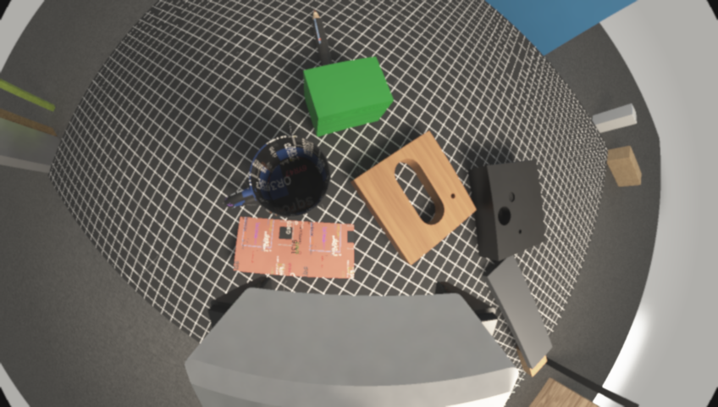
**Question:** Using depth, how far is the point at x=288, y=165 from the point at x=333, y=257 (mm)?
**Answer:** 118

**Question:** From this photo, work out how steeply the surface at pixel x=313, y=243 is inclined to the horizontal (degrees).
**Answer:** 21

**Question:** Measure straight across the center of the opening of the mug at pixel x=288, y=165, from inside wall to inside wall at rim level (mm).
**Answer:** 69

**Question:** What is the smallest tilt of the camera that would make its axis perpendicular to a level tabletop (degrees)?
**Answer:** 11

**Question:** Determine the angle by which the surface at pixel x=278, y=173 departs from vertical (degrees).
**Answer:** 89

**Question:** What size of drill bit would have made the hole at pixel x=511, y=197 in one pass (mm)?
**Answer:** 13

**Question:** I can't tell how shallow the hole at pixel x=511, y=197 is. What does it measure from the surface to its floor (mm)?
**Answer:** 4

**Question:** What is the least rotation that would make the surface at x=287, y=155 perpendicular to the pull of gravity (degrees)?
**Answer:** 86

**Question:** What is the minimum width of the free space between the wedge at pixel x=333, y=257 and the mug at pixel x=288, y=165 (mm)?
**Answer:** 9

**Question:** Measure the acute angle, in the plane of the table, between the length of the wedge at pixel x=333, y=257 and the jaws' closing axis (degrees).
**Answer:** 2

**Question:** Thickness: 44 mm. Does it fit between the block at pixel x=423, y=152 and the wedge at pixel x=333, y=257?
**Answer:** nope

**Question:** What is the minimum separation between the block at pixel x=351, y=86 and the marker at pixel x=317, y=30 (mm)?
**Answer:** 7

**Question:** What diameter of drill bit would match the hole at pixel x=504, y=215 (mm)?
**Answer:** 25

